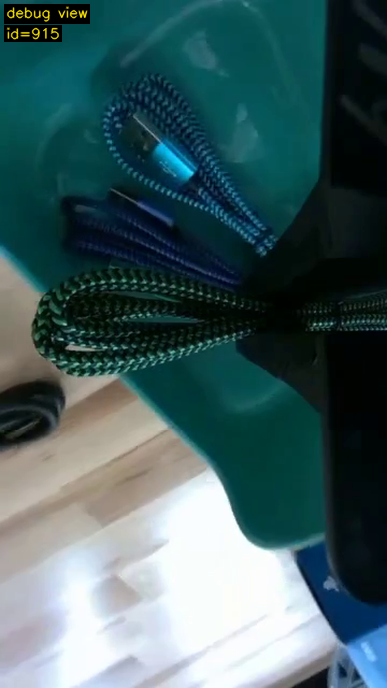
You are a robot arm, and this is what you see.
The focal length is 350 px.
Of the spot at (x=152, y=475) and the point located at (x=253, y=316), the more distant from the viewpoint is the spot at (x=152, y=475).
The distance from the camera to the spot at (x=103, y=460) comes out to 22 cm.
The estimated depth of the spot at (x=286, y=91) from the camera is 15 cm.
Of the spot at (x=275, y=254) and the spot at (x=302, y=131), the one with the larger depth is the spot at (x=302, y=131).
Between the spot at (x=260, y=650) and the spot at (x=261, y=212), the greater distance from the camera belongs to the spot at (x=260, y=650).
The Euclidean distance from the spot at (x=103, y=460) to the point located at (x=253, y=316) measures 17 cm.
